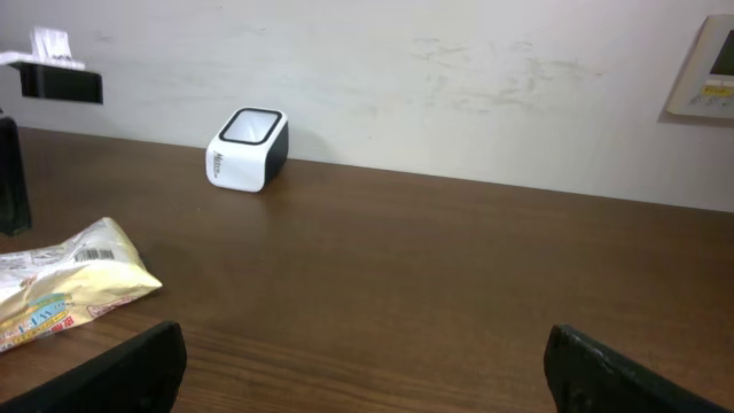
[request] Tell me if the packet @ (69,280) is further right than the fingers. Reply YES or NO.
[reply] NO.
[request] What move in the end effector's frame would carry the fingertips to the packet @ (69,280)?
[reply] 9.5 in left, then 4.3 in down, then 6.9 in forward.
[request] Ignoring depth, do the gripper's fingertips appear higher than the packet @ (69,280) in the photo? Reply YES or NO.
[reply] NO.
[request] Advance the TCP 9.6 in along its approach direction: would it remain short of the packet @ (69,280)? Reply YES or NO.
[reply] NO.
